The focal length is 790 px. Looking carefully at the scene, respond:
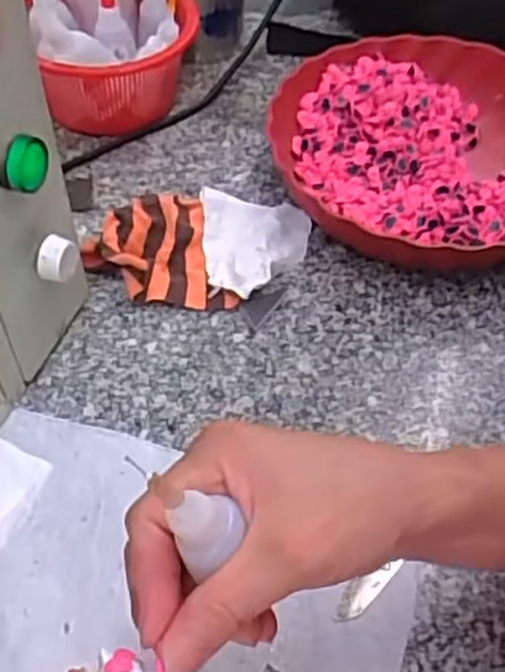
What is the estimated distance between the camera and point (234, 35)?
2.457 feet

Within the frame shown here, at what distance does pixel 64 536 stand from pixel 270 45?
0.51 metres

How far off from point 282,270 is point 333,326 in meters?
0.06

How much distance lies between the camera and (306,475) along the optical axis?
0.26 meters

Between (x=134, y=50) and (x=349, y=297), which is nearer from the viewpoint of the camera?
(x=349, y=297)

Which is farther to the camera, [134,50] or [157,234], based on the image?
[134,50]

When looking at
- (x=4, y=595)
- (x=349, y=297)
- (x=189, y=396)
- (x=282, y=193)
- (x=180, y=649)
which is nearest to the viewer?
(x=180, y=649)

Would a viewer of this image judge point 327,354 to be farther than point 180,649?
Yes

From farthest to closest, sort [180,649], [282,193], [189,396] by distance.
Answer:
[282,193], [189,396], [180,649]

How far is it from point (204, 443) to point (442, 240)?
13.12 inches

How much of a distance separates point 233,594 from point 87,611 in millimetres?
182

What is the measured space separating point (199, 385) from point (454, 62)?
0.38m

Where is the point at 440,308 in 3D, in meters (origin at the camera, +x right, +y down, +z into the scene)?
(0.131, -0.017, 0.554)

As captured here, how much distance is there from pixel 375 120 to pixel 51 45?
0.828ft

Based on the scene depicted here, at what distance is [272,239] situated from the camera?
579 millimetres

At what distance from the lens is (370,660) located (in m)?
0.39

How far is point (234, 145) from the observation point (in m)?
0.67

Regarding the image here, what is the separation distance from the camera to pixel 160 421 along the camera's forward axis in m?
0.48

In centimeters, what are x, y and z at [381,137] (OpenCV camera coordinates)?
(10.3, -15.4, 64.9)

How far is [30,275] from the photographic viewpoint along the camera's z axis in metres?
0.47

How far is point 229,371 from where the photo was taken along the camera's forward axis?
20.16 inches

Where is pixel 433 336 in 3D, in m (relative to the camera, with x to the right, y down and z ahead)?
(0.124, 0.001, 0.538)

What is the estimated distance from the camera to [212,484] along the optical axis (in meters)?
0.26
